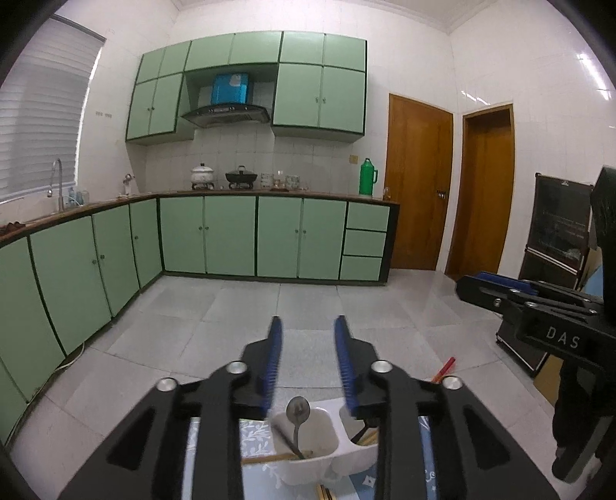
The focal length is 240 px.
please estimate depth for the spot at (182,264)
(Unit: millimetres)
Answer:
1985
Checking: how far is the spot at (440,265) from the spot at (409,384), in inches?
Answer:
122.1
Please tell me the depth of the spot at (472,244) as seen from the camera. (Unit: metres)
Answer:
2.250
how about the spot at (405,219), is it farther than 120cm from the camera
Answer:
yes
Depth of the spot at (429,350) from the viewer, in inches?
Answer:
49.8
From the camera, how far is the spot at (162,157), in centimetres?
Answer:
210.7
